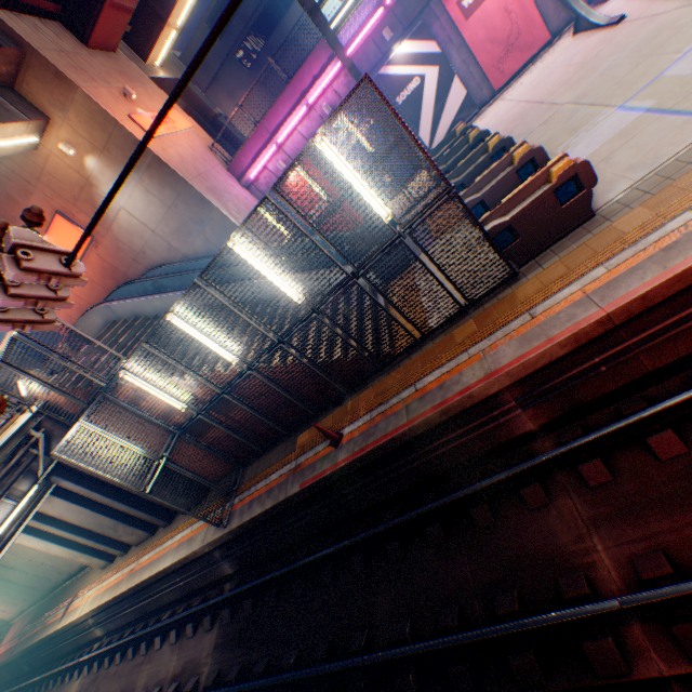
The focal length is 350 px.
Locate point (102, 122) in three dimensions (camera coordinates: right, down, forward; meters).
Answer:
(-9.43, -8.63, 13.38)

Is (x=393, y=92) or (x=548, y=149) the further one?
(x=393, y=92)

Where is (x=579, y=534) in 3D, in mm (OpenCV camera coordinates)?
(3417, 2767, 5074)

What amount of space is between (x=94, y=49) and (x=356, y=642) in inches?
913

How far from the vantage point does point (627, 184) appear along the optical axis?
22.3 feet

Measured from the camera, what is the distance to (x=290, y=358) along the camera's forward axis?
9570 millimetres

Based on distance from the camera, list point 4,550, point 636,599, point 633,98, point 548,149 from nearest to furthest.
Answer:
point 636,599, point 633,98, point 548,149, point 4,550

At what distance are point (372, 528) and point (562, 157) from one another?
8591mm

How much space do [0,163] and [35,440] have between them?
12.3 meters

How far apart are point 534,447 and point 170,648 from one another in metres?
12.6

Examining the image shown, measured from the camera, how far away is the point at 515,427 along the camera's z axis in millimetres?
6707

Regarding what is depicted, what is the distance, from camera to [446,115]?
1636 cm

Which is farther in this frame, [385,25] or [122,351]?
[385,25]

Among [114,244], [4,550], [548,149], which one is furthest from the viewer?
[114,244]

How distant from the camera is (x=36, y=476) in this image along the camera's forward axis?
36.2ft

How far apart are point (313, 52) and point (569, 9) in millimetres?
10094

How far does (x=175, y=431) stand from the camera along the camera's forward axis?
35.8 ft

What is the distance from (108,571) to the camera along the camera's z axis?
15734 mm

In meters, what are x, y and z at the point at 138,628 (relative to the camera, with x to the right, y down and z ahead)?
(-7.61, 10.39, 12.72)

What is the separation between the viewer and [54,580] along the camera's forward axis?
1962 cm

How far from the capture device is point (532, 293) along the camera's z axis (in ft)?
22.7

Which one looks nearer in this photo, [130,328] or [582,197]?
[582,197]

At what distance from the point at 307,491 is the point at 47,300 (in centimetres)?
738
